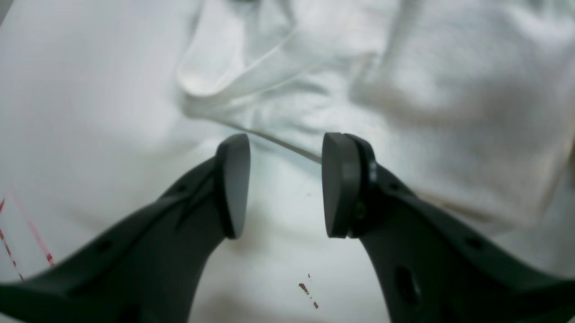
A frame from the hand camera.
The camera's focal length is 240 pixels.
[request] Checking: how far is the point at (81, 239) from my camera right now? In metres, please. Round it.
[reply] 0.26 metres
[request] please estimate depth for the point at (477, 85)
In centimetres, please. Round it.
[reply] 17 centimetres
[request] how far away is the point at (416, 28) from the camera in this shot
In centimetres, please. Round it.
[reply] 18 centimetres
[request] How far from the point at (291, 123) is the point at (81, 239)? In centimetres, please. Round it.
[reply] 26 centimetres
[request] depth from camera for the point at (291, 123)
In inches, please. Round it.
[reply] 8 inches
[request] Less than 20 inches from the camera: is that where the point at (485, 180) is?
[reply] yes
